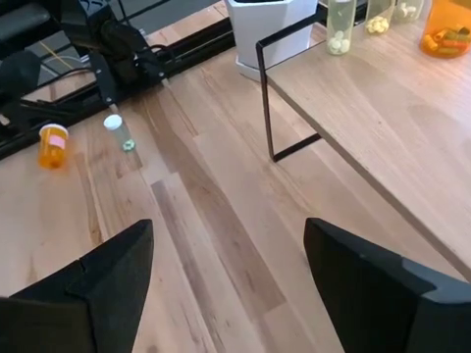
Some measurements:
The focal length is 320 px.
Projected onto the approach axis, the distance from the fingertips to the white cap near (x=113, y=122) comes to 377 mm.
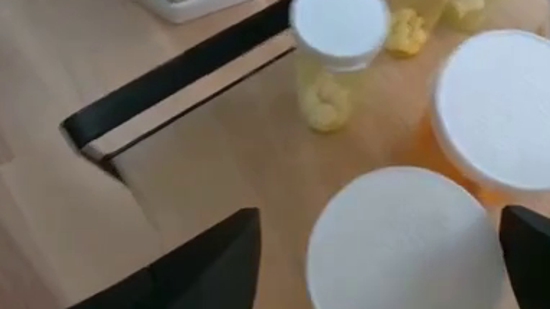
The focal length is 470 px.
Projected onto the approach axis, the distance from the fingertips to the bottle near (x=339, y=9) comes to 37 mm.
